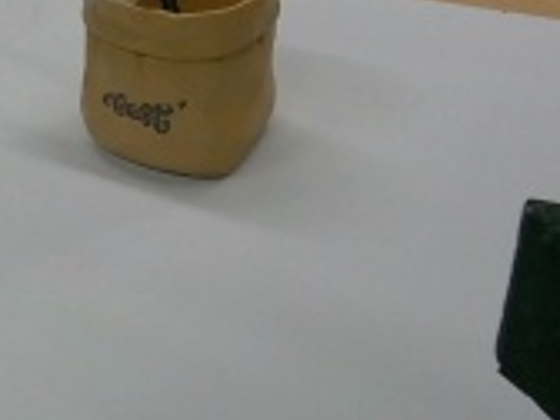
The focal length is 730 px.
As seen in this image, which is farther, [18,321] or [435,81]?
[435,81]

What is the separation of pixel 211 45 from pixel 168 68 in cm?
1.9

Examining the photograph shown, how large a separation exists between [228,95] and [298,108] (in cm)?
7.2

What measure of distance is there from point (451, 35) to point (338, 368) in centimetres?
23.0

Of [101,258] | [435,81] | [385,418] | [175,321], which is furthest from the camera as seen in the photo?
[435,81]

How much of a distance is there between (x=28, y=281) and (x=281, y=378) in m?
0.098

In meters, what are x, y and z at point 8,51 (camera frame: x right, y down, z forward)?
(-0.151, -0.090, 0.385)

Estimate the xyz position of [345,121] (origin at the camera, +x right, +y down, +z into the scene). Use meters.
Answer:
(0.028, -0.040, 0.343)

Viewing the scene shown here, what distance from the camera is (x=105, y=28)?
10.68 inches

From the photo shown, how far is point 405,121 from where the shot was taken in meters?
0.344

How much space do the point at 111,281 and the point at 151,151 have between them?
6.2 centimetres

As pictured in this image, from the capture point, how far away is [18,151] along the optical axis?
12.45 inches

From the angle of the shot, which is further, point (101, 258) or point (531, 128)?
point (531, 128)

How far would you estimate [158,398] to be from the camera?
0.225 meters

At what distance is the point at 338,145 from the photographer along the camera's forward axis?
32.8cm

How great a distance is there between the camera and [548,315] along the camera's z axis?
0.323 ft

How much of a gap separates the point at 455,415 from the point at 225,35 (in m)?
0.145

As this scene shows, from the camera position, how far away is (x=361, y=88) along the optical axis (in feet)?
1.197

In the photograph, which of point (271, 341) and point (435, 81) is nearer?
point (271, 341)

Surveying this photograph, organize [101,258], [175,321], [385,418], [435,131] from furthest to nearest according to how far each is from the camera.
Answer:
[435,131]
[101,258]
[175,321]
[385,418]

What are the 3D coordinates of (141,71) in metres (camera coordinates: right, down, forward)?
(-0.053, -0.053, 0.274)

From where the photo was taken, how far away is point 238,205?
29.6cm

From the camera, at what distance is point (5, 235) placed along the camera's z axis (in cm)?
27.5
